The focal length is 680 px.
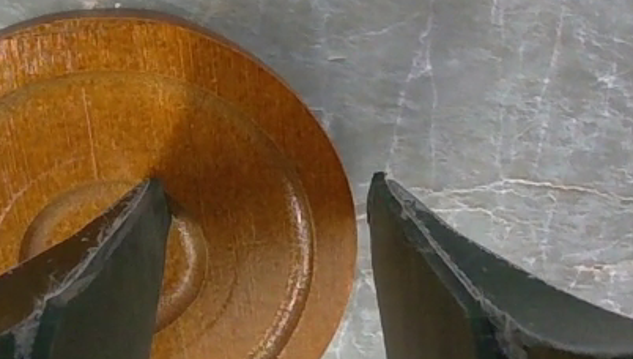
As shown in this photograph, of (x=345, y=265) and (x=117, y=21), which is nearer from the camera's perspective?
(x=117, y=21)

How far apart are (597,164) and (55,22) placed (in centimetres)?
13.9

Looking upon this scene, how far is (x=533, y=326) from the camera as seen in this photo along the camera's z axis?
7.4cm

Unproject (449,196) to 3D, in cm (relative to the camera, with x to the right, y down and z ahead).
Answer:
(3.3, 0.4, 17.6)

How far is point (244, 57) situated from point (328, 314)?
0.213 feet

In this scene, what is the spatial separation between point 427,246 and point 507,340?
0.036 m

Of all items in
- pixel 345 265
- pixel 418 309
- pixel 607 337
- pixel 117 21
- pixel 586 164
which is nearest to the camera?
pixel 607 337

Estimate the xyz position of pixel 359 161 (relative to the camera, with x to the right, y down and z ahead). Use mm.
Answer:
(10, -5, 166)

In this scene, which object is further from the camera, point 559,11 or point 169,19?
point 559,11

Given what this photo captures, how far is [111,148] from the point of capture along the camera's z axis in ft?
0.467

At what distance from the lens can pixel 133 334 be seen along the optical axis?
0.375 feet

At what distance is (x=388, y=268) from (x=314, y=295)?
3.7 centimetres

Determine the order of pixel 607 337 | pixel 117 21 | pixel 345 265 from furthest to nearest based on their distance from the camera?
pixel 345 265 > pixel 117 21 > pixel 607 337

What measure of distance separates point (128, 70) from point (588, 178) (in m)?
0.122

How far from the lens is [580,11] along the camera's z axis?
166mm

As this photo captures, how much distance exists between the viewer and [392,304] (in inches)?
4.91

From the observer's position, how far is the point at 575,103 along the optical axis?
0.175 meters

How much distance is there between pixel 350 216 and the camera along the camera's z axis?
0.515 ft

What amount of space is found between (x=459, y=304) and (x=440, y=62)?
0.090 m

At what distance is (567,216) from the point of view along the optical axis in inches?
7.35

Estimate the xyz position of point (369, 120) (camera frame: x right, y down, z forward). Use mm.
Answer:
(12, -14, 163)

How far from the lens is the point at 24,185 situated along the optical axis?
14.2 centimetres
